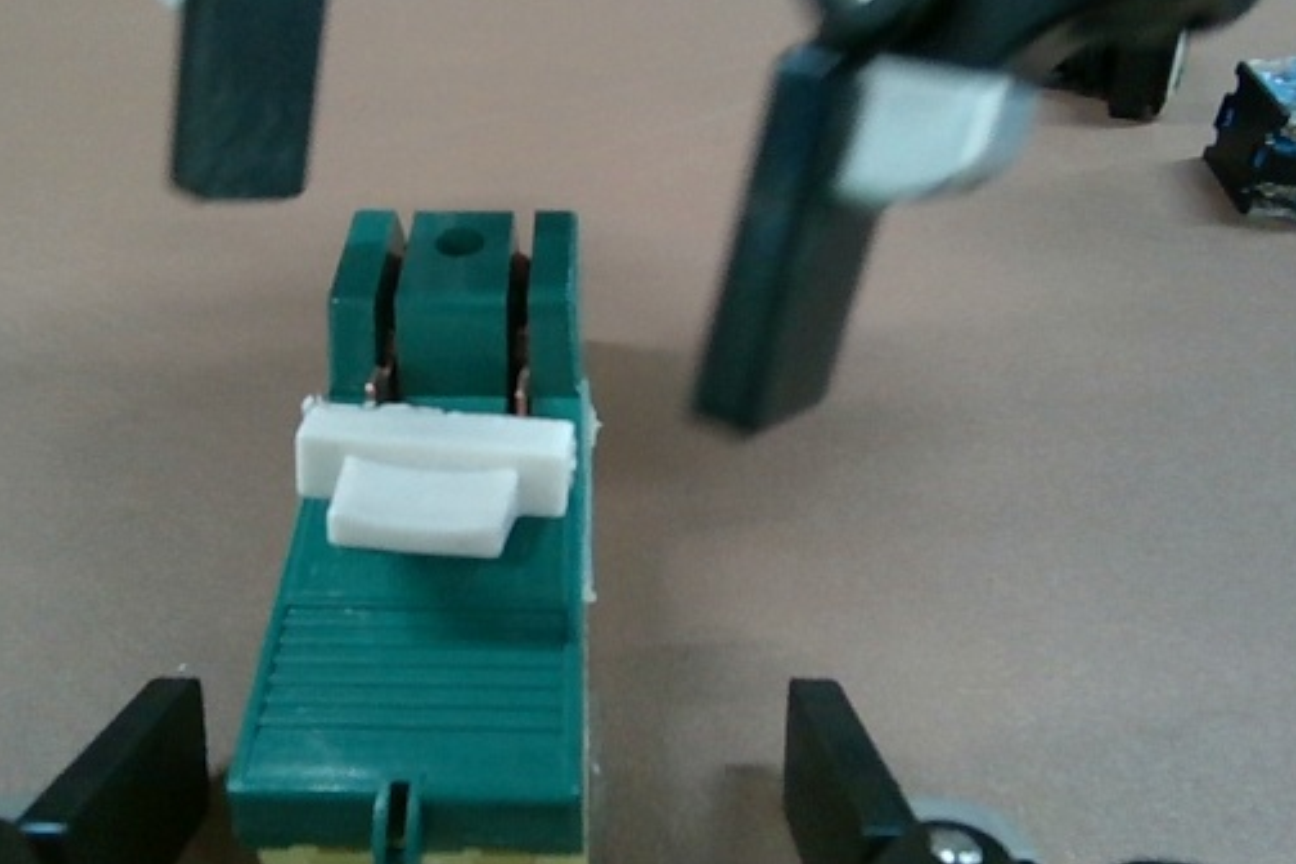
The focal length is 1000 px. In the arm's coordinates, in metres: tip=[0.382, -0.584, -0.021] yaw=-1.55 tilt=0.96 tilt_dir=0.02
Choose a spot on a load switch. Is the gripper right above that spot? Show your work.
Load switch: at (428, 610)
Where the gripper would land: (495, 740)
Offset right in the image ≈ -0.006 m
Offset up in the image ≈ -0.005 m, after correcting for the viewing angle (in raw pixels, the point is above the landing spot)
Image right, in the arm's axes = (cos(yaw), sin(yaw)) = (cos(-1.55), sin(-1.55)) = (0.021, -1.000)
Image up, in the arm's axes = (-sin(yaw), cos(yaw)) = (1.000, 0.021)
Move = offset right * image right + offset up * image up = -0.006 * (0.021, -1.000) + (-0.005) * (1.000, 0.021) = (-0.005, 0.006) m
Goal = tip + move = (0.382, -0.584) + (-0.005, 0.006) = (0.377, -0.578) m
Length of the move = sqrt((-0.005)^2 + 0.006^2) = 0.008 m
Lined up (within 0.02 m)? 0.008 < 0.02, so yes
